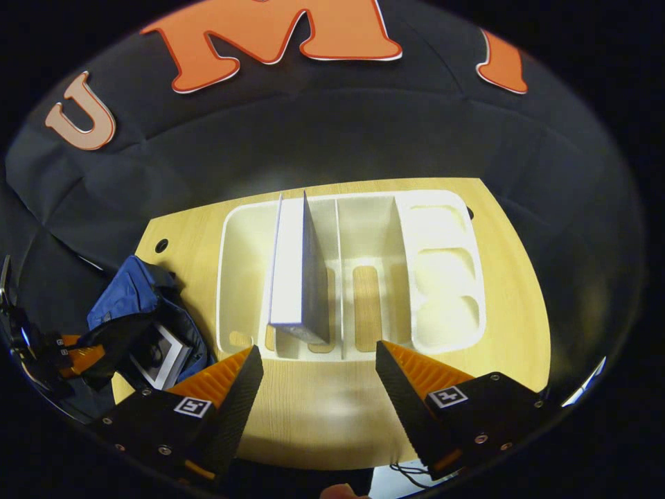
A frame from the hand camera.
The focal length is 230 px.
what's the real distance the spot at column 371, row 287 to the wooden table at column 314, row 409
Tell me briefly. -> roughly 0.266 m
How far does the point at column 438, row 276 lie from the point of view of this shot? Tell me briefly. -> That's 0.250 m.
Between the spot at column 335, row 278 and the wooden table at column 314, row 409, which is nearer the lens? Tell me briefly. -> Closer: the wooden table at column 314, row 409
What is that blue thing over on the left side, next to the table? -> It looks like a blue fabric bag.
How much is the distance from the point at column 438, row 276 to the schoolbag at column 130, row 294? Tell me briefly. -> Somewhere around 0.586 m.
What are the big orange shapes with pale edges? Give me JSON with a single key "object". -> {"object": "large decorative letters"}
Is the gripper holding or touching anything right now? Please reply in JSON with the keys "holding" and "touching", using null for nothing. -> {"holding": null, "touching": null}
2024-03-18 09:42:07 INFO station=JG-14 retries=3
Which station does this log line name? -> JG-14
